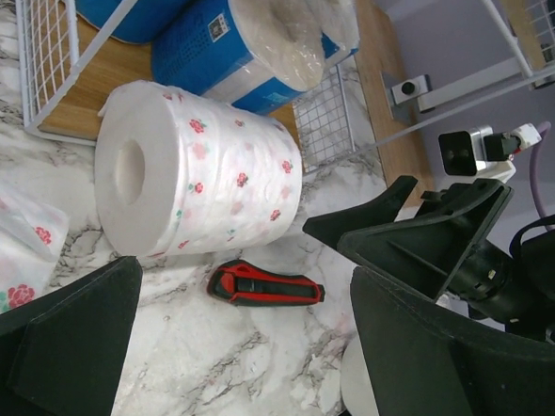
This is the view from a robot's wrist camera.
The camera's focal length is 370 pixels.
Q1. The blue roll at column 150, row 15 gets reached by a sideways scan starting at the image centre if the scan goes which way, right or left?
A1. Left.

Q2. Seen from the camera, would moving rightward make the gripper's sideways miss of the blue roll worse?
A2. Yes.

